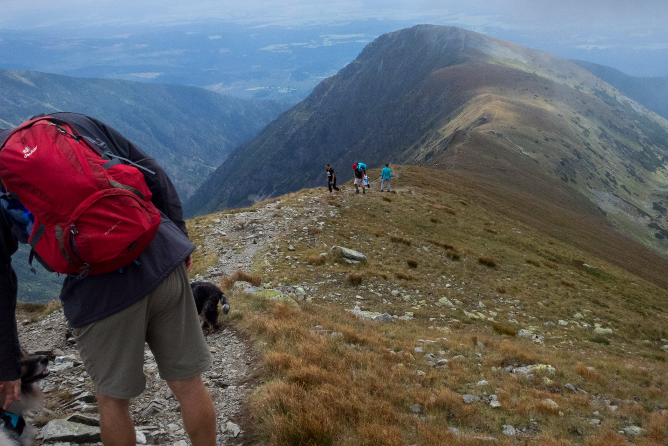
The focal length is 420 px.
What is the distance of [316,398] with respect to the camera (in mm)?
5624

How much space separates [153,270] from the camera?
3.48 m

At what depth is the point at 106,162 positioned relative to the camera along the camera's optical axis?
3450mm

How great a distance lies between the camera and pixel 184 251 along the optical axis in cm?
377

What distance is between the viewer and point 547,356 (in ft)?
35.1

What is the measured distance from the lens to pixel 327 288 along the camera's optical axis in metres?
15.3

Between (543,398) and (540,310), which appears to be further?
(540,310)

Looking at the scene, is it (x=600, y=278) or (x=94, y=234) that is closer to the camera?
(x=94, y=234)

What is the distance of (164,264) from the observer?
3.56 meters

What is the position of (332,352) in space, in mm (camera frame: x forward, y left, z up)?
(7825, 8, -2474)

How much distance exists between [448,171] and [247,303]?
47.1 metres

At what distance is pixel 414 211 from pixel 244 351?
2241cm

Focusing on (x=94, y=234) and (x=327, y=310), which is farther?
(x=327, y=310)

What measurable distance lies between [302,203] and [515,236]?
53.0 feet

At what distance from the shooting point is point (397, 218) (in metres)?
26.9

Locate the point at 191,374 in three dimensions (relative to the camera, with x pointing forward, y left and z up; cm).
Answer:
(378, 127, -138)

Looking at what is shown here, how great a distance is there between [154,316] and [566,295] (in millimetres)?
22180

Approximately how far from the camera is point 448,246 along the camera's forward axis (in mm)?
23051

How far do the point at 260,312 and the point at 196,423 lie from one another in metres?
6.54

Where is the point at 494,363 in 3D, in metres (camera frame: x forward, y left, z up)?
(9.54, -3.86, -3.37)

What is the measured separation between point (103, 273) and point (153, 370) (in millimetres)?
5272

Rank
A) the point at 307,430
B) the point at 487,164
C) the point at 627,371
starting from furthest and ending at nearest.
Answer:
the point at 487,164, the point at 627,371, the point at 307,430

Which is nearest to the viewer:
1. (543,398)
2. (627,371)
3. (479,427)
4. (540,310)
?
(479,427)
